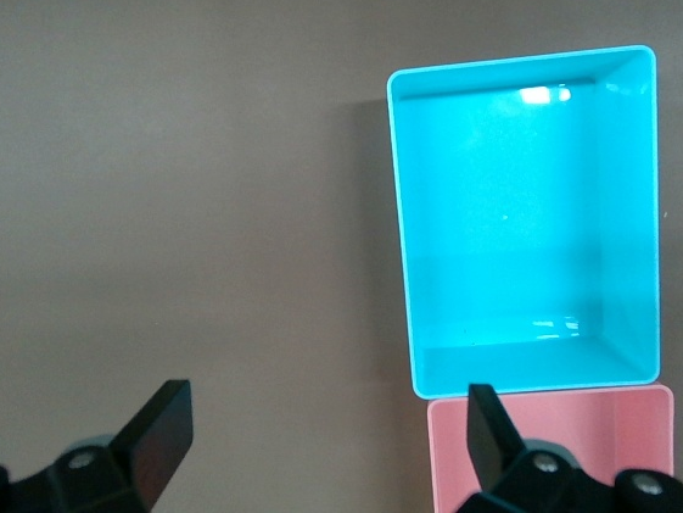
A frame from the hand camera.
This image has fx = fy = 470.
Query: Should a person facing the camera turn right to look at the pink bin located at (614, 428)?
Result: no
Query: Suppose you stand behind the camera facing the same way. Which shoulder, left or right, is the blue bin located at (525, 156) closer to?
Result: right
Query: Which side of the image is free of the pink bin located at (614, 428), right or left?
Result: left
